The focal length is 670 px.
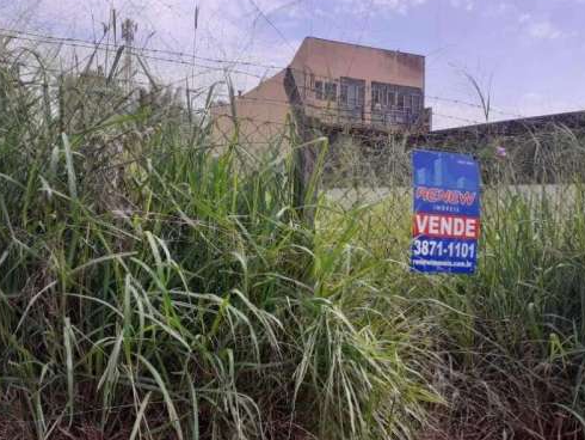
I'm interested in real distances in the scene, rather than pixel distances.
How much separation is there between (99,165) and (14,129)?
0.36 metres

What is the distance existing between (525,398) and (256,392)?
69.3 inches

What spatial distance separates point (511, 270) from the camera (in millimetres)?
4015

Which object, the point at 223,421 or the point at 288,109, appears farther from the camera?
the point at 288,109

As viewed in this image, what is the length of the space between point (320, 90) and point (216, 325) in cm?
157

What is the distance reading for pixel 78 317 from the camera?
2.72m

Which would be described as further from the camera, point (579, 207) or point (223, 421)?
point (579, 207)

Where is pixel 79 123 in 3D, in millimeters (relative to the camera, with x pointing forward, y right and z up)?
(2861, -900, 406)

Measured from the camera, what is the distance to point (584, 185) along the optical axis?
4.39 metres

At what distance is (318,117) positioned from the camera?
3.56m

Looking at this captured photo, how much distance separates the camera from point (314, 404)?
114 inches

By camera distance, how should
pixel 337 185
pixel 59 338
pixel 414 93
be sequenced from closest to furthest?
1. pixel 59 338
2. pixel 337 185
3. pixel 414 93

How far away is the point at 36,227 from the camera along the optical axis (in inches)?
105

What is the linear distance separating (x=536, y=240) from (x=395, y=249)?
927 mm

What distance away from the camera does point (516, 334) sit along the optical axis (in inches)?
152

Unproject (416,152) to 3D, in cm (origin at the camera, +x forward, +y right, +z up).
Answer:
(381, 70, 38)

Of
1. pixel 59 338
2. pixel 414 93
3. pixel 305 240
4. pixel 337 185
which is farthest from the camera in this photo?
pixel 414 93

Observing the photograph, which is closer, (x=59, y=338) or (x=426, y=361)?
(x=59, y=338)

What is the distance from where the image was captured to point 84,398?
267cm

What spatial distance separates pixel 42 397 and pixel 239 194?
1206 mm

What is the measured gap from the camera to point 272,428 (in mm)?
2884

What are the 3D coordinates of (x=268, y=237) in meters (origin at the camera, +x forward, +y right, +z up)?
(3.02, -0.11, -0.08)

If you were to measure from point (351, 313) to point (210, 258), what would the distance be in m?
0.71
